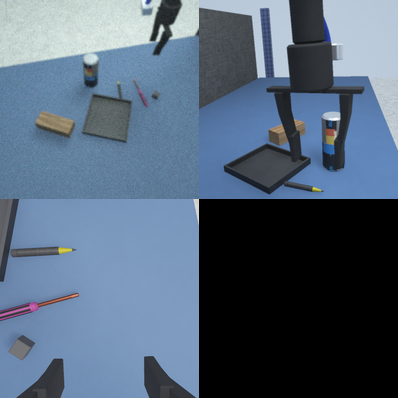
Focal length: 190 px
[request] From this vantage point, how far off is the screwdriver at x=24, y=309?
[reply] 26.1 cm
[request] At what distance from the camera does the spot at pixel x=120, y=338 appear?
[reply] 27.9 cm
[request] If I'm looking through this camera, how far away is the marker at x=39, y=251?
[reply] 25.8 cm
